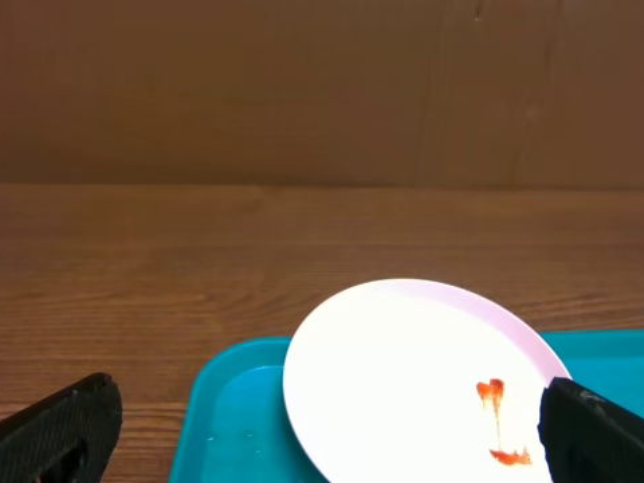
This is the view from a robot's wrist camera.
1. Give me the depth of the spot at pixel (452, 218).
0.539 m
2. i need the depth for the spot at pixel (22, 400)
0.293 m
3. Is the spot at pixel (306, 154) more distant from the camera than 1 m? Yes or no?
No
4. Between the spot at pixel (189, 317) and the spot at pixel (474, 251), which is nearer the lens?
The spot at pixel (189, 317)
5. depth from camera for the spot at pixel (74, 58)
0.537 m
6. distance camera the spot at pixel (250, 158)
0.596 m
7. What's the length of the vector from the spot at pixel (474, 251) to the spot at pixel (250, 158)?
0.316 m
